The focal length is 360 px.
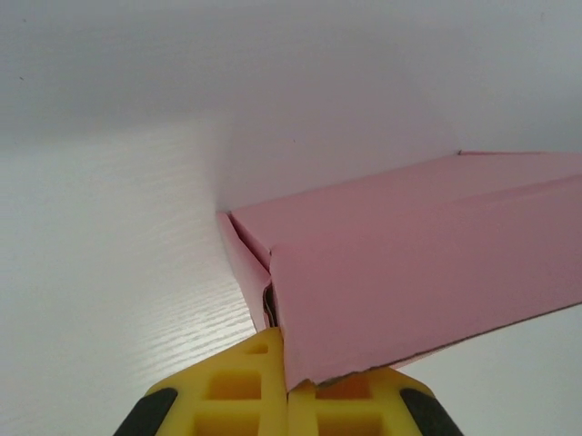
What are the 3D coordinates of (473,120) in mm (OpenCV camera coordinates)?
(115, -61, 220)

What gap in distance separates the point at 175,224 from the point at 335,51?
122 millimetres

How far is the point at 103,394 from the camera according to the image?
18.7 centimetres

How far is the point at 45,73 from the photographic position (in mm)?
151

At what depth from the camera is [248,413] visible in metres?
0.062

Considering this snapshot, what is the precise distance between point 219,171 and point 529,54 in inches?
8.16

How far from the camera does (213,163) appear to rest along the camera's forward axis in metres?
0.180

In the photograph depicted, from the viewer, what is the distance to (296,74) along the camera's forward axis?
183 mm

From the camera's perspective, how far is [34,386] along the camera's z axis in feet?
0.579

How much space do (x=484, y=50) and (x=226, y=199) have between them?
0.177 m

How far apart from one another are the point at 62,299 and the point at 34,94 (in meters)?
0.095

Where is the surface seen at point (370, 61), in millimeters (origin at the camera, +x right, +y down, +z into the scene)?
(45, -85, 193)

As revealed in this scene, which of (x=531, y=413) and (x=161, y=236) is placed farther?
(x=531, y=413)

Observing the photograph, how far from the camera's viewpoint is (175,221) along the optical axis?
0.181m

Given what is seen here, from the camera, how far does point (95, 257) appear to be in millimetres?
173

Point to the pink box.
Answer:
[409, 272]

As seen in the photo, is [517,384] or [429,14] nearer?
[429,14]

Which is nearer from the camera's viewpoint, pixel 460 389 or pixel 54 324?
pixel 54 324
